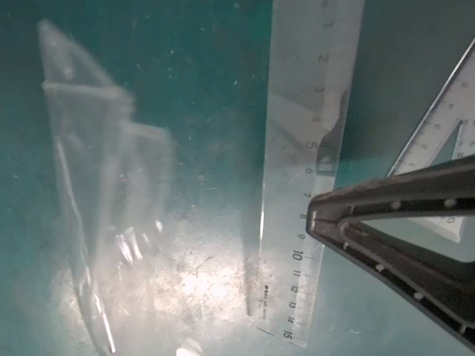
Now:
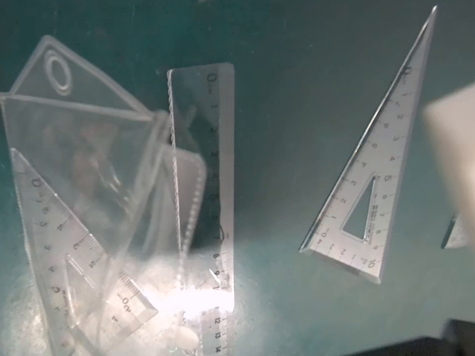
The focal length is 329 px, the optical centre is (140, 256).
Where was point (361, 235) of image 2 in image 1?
hidden
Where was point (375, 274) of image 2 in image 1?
[455, 230]
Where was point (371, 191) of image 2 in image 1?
[456, 138]
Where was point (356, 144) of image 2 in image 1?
[443, 83]
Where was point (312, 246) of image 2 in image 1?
hidden
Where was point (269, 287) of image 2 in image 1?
hidden
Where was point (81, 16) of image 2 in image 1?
out of view
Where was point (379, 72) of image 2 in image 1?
out of view
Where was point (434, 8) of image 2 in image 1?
out of view
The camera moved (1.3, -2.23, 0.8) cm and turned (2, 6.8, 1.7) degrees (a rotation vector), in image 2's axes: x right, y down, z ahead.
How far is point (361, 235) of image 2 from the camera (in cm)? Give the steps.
In image 1: hidden, so can't triangulate
Estimated depth ≈ 18.9 cm
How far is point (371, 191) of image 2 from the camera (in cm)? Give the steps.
In image 1: (456, 138)
Lens distortion: small, but non-square pixels can throw off triangulation
Estimated depth ≈ 17.9 cm
